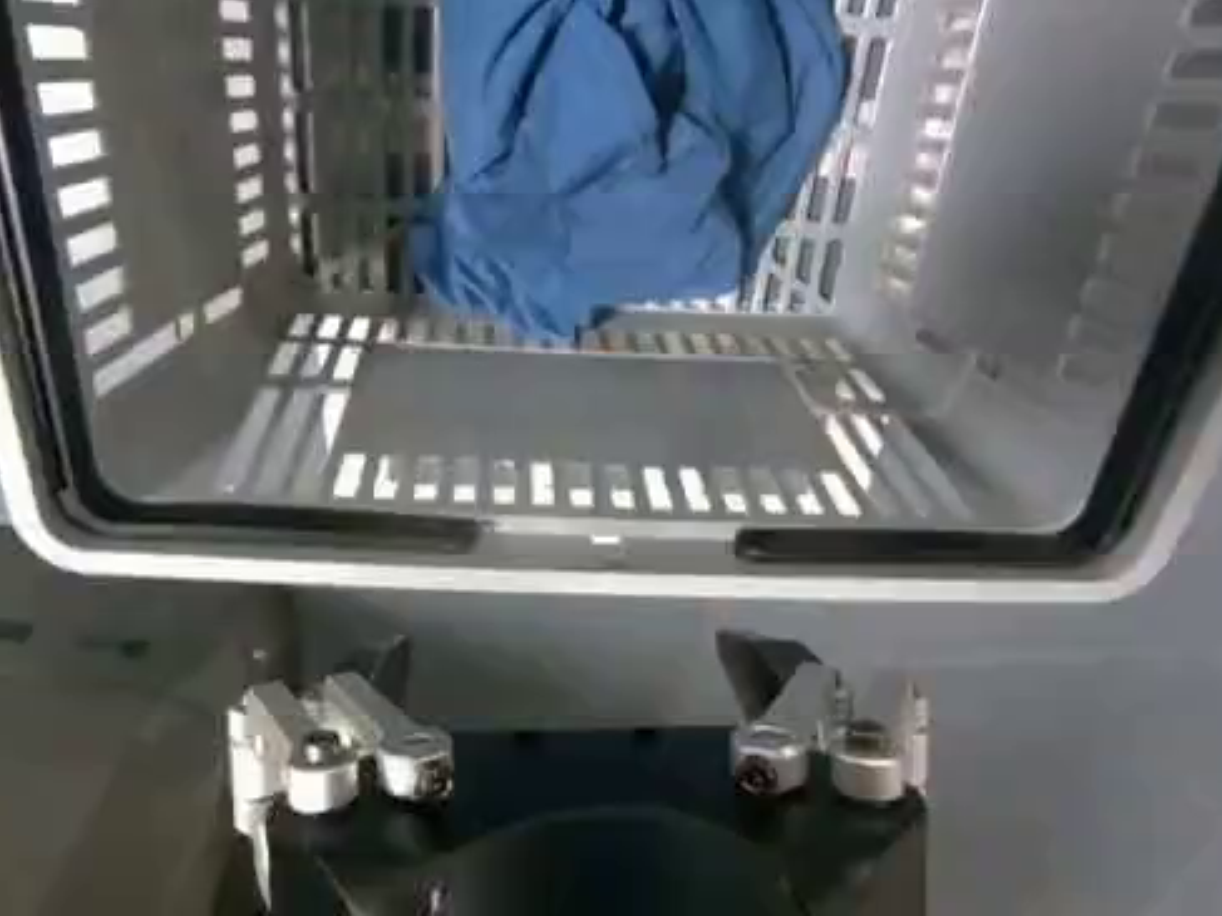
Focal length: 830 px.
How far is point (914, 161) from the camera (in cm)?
45.2
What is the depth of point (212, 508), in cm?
33.8
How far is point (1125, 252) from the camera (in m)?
0.323
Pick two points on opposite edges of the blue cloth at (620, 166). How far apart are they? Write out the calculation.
Physical span ≈ 19.7 cm
Edge pixels: (450, 166), (811, 166)
Apparent span = 811 − 450 = 361 px
